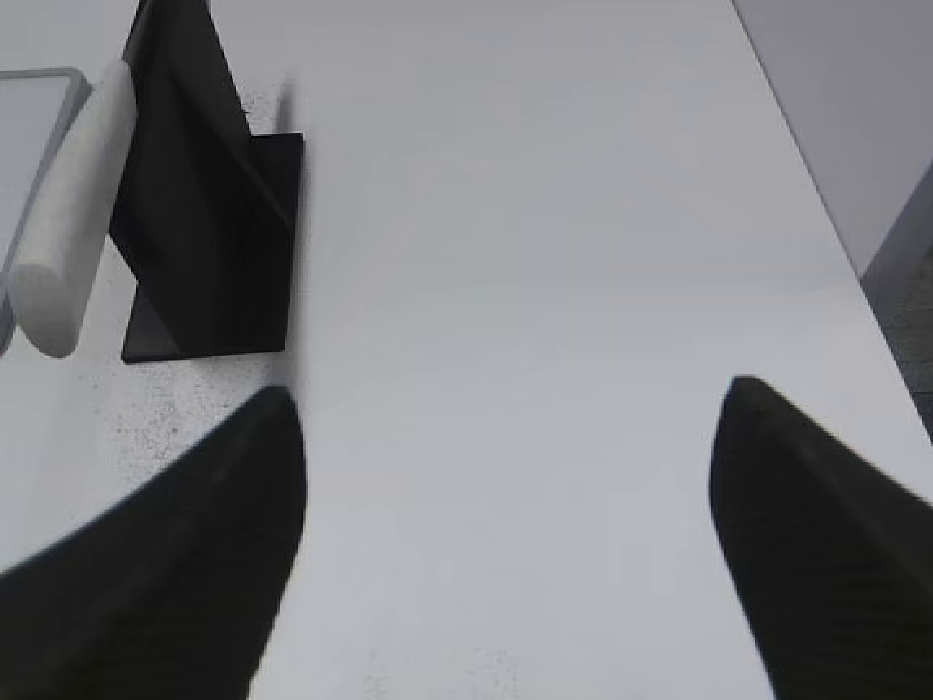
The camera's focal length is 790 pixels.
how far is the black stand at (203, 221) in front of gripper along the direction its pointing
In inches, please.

10.4

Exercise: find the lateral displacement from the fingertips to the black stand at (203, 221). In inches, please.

left by 5.7

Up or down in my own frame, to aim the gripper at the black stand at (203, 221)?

down

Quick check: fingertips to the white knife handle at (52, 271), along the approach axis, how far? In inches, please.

5.2

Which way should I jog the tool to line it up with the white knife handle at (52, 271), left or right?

left

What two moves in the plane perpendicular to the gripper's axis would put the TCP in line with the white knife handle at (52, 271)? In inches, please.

left by 5.5 / down by 1.0

